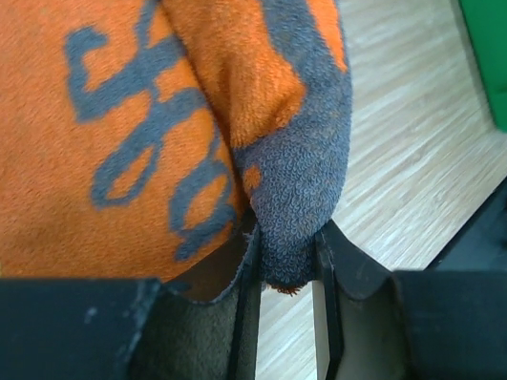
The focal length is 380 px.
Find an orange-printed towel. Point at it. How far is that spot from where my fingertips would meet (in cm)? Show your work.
Where the fingertips would meet: pixel (290, 219), depth ~ 14.9 cm
Orange-printed towel: pixel (250, 6), depth ~ 11.9 cm
Ahead = object depth - fingertip depth = 11.9 - 14.9 = -3.0 cm
Right of the fingertips ~ -1.2 cm
Down from the fingertips ~ -7.2 cm
Total distance = sqrt(ahead**2 + right**2 + down**2) = sqrt((-3.0)**2 + (-1.2)**2 + (-7.2)**2) = 7.9 cm
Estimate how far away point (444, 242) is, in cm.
24.2
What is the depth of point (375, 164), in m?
0.205
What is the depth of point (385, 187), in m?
0.209
